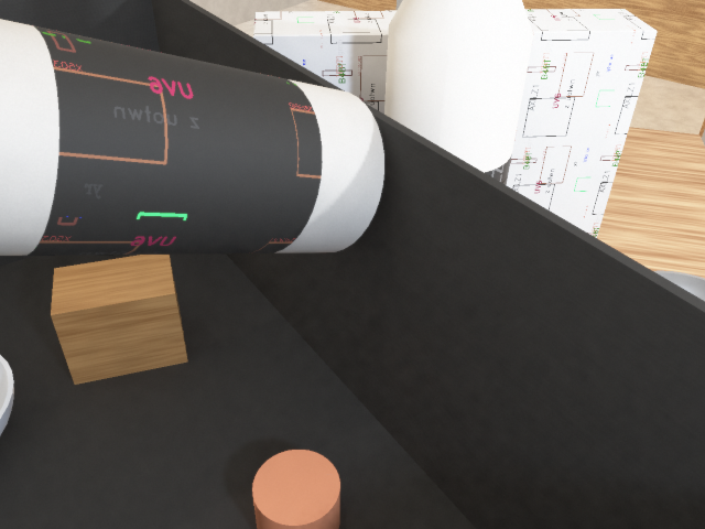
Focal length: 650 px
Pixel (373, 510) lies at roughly 39.4cm from the camera.
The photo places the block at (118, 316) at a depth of 44.8cm.
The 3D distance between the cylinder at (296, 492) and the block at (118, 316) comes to 17.9cm.
